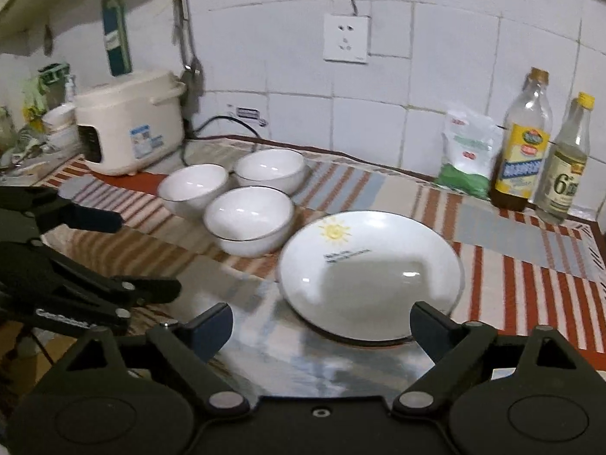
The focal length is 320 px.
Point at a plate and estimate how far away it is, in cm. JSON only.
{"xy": [352, 273], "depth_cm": 37.6}
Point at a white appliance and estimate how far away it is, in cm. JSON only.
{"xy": [129, 121], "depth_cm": 55.5}
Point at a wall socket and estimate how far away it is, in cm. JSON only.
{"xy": [345, 35], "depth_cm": 51.0}
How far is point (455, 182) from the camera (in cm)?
54.7
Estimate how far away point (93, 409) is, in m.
0.044
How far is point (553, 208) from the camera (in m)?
0.467
